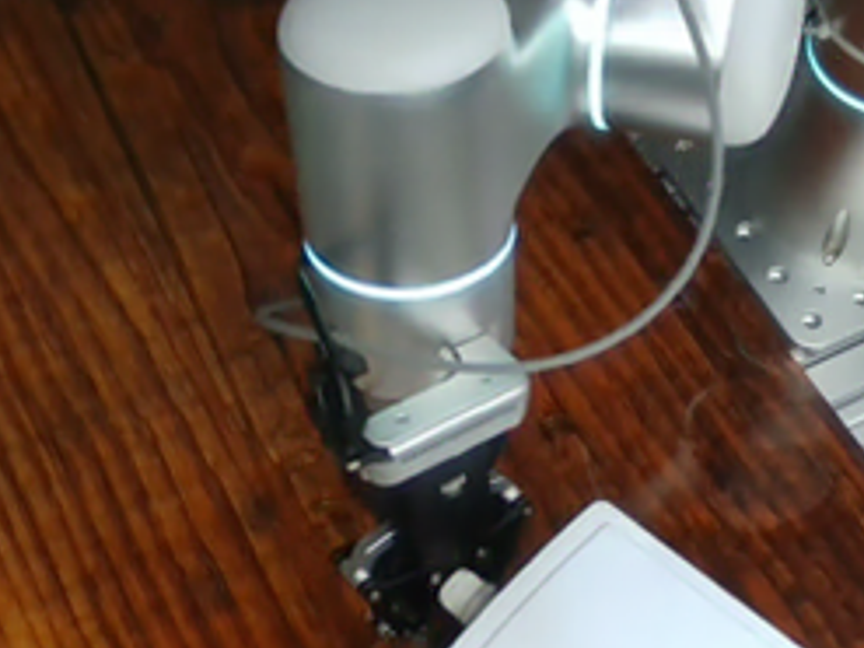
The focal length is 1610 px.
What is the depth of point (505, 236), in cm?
73.3
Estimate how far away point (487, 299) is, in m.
0.747
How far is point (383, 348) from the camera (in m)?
0.751
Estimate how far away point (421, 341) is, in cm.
74.6
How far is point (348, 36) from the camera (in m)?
0.628
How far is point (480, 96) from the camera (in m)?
0.662
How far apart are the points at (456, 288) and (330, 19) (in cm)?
14.8
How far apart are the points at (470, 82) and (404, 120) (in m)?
0.031
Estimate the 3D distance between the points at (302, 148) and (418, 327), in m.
0.098
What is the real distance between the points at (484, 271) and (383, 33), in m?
0.141
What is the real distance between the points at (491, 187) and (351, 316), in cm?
9.4
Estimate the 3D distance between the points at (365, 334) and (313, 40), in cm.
15.4
